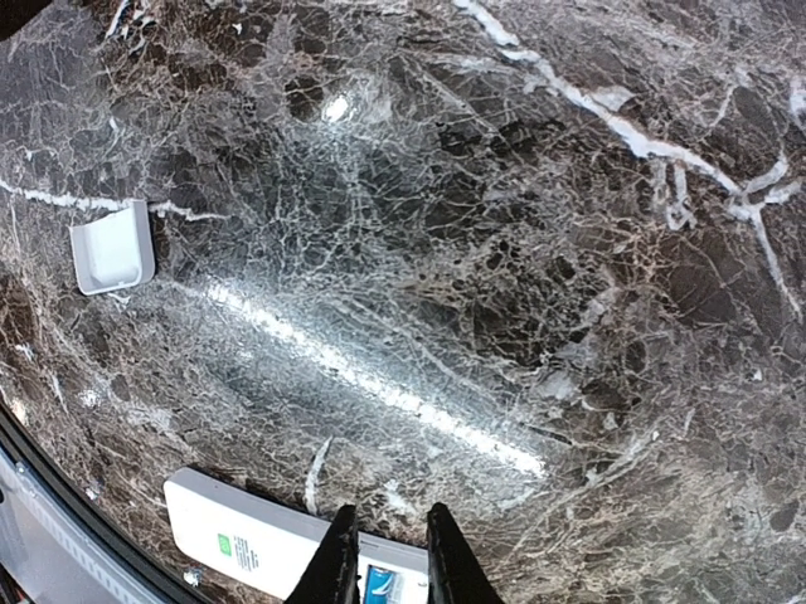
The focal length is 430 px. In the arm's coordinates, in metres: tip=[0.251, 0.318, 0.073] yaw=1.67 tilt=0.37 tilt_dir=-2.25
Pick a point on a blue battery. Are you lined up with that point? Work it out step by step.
Blue battery: pixel (375, 588)
Spot straight below the gripper: (437, 416)
Offset right in the picture ≈ 0.006 m, after correcting for the viewing angle (in raw pixels, the point is left of the landing spot)
Offset up in the picture ≈ 0.010 m, after correcting for the viewing angle (in raw pixels, the point is below the landing spot)
Picture right, in the arm's axes = (cos(yaw), sin(yaw)) = (cos(1.67), sin(1.67)) = (-0.099, 0.995)
Picture up, in the arm's axes = (-sin(yaw), cos(yaw)) = (-0.995, -0.099)
Move = offset right × picture right + offset up × picture up = 0.006 × (-0.099, 0.995) + 0.010 × (-0.995, -0.099) = (-0.011, 0.005) m
New position = tip + move = (0.251, 0.318) + (-0.011, 0.005) = (0.240, 0.323) m
Length of the move = √((-0.011)² + 0.005²) = 0.012 m
Lined up (within 0.02 m)? 0.012 < 0.02, so yes
